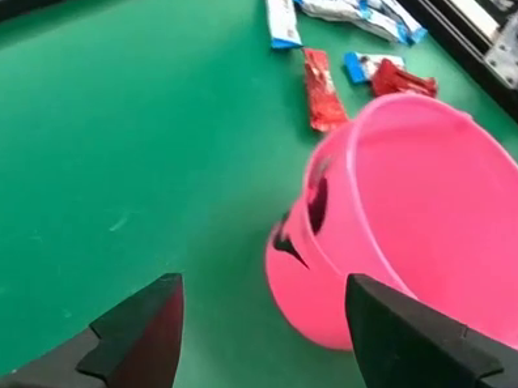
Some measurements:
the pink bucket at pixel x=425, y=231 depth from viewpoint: 12.1 inches
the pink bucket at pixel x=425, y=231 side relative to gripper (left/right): right
